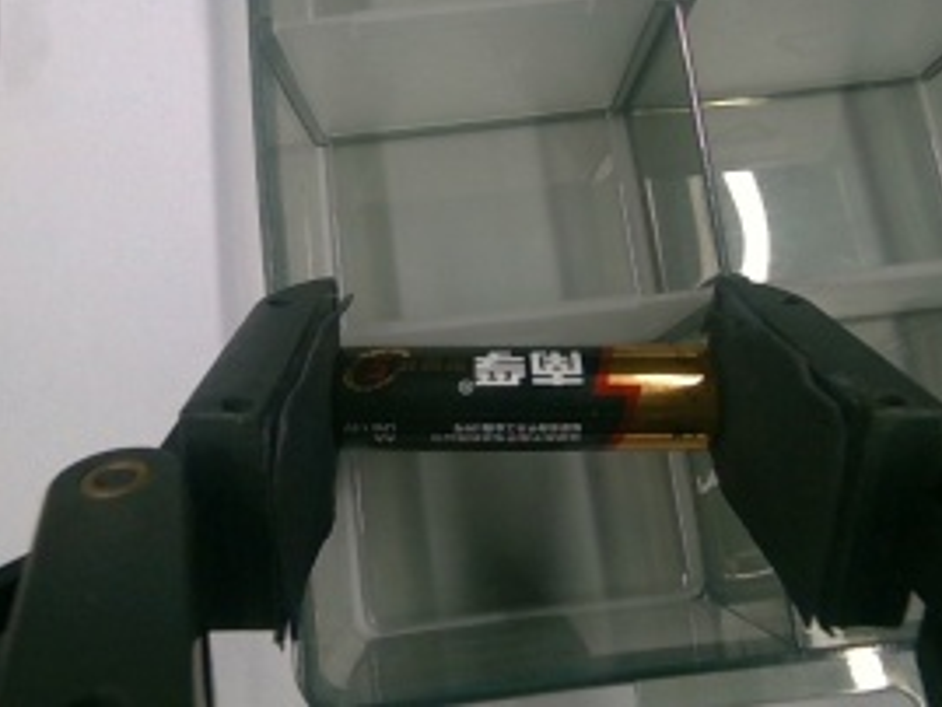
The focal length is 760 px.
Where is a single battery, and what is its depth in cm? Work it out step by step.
Pixel: (523, 397)
Edge pixels: (337, 401), (712, 393)
Apparent size = sqrt((712 - 337)**2 + (401 - 393)**2) = 375 px
Physical size ~ 4.2 cm
Depth = focal length * physical size / apparent size = 760 * 4.2 / 375 = 8.5 cm
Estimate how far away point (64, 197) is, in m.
0.156
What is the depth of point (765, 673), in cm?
13.4
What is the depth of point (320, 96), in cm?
13.8
